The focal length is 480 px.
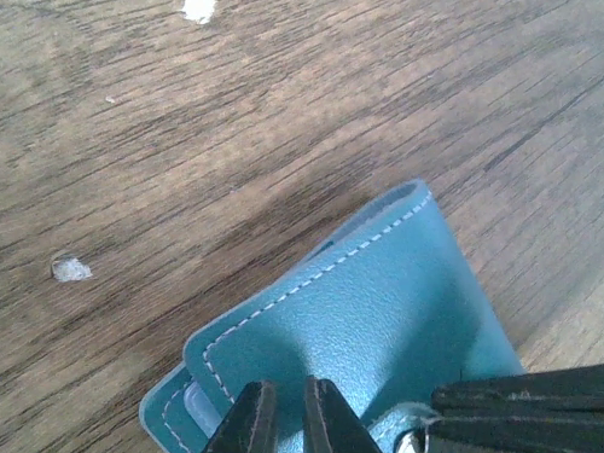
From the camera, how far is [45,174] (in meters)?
0.090

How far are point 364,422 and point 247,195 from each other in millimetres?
56

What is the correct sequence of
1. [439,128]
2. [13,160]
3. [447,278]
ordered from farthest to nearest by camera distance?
[439,128], [447,278], [13,160]

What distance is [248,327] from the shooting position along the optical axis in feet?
0.308

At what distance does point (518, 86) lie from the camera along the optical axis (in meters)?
0.150

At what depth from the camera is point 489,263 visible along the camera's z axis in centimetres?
14.3

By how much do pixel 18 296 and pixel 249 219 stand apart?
0.049 m

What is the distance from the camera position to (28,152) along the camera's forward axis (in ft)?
0.293

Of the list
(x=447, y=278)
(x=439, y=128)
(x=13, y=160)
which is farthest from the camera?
(x=439, y=128)

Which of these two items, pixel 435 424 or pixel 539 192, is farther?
pixel 539 192

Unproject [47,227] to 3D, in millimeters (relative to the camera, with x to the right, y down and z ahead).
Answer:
(-50, 0, 90)

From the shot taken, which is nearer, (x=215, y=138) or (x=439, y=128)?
(x=215, y=138)

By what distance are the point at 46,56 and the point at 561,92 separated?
0.152 metres

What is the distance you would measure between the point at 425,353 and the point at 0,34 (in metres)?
0.108

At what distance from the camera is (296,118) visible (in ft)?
0.378

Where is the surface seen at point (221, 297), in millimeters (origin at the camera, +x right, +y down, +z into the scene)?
(-18, 16, 106)

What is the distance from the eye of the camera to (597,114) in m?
0.168

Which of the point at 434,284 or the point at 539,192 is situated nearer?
the point at 434,284

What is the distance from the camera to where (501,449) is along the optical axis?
0.278 ft

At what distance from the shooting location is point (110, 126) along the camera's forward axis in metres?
0.096

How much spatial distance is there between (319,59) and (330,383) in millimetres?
77

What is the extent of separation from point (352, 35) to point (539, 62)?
71 millimetres

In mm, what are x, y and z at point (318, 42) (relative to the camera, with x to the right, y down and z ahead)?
(4, -46, 118)
